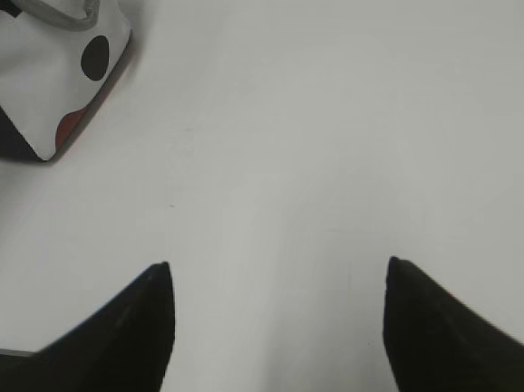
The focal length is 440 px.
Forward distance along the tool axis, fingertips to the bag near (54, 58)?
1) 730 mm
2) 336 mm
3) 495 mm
2) 336 mm
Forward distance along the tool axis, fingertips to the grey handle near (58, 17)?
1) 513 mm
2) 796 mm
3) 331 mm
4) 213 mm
3) 331 mm
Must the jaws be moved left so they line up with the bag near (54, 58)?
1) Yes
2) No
1) Yes
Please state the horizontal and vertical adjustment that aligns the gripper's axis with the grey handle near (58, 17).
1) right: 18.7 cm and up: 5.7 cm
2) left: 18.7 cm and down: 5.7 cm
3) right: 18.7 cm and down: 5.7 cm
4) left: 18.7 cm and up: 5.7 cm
4) left: 18.7 cm and up: 5.7 cm
